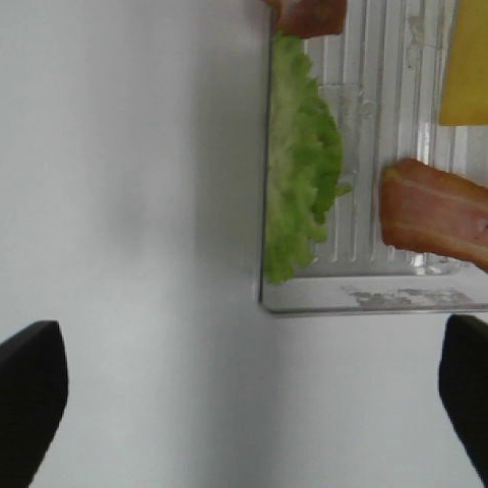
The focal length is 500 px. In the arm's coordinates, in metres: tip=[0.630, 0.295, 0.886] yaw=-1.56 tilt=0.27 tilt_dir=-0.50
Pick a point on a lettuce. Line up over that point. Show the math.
Lettuce: pixel (306, 146)
Spot straight below the gripper: (209, 244)
Offset right in the picture ≈ 0.034 m
Offset up in the picture ≈ 0.052 m
Picture right, in the arm's axes = (cos(yaw), sin(yaw)) = (cos(-1.56), sin(-1.56)) = (0.011, -1.000)
Picture up, in the arm's axes = (-sin(yaw), cos(yaw)) = (1.000, 0.011)
Move = offset right × picture right + offset up × picture up = 0.034 × (0.011, -1.000) + 0.052 × (1.000, 0.011) = (0.052, -0.033) m
Target = tip + move = (0.630, 0.295) + (0.052, -0.033) = (0.682, 0.262) m
Length of the move = √(0.052² + (-0.033)²) = 0.062 m
Lined up to begin with (within 0.02 m)? 0.062 ≥ 0.02, so no
